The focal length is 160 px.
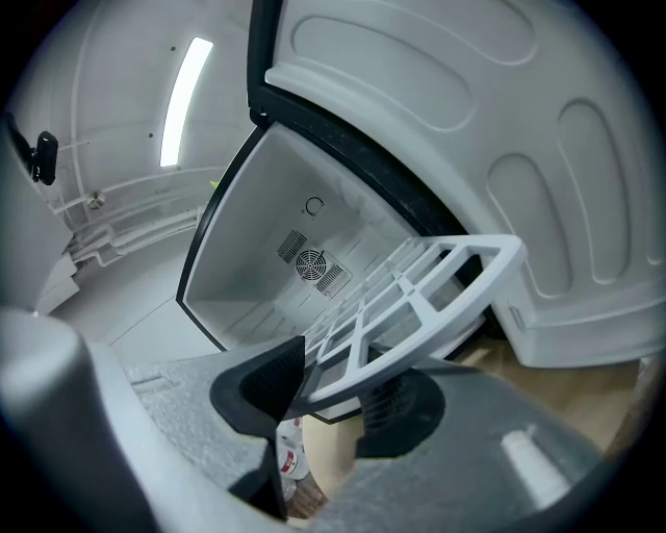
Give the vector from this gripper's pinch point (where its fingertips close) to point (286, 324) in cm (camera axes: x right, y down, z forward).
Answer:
(-11.9, 12.7, 32.7)

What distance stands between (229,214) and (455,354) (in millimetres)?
427

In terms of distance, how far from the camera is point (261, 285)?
450mm

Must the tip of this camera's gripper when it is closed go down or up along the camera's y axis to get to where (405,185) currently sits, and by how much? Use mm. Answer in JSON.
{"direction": "up", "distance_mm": 111}

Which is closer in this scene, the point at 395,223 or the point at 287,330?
the point at 395,223

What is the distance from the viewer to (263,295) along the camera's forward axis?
449mm

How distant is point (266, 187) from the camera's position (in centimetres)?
25.2

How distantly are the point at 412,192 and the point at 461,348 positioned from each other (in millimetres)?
252

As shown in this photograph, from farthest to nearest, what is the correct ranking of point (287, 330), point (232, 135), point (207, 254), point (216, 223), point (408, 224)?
point (232, 135) → point (287, 330) → point (207, 254) → point (216, 223) → point (408, 224)

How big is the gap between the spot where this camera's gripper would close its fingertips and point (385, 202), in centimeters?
15.3

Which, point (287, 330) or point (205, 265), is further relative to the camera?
point (287, 330)

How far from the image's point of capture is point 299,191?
0.361 m

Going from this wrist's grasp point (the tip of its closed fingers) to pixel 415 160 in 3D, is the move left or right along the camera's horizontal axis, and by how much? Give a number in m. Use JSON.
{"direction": "right", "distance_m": 0.064}

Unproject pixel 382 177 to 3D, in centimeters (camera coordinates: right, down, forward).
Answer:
(4.2, -6.8, 11.2)

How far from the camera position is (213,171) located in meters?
2.253

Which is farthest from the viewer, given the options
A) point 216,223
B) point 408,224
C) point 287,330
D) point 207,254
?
point 287,330

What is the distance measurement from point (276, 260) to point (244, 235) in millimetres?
135

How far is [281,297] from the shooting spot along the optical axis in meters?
0.450

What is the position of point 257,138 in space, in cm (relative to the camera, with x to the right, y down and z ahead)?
(-9.7, -16.6, 16.8)

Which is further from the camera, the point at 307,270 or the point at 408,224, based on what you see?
the point at 307,270

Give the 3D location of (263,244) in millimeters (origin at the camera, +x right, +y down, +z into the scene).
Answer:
(-183, -52, 417)

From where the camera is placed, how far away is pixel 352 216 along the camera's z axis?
1.214 ft

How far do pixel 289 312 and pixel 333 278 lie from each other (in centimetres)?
17.5

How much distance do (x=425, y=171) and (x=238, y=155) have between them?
0.227m

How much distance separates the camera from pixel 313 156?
0.568 feet

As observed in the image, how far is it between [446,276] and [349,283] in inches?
13.51

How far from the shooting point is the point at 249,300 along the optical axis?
399mm
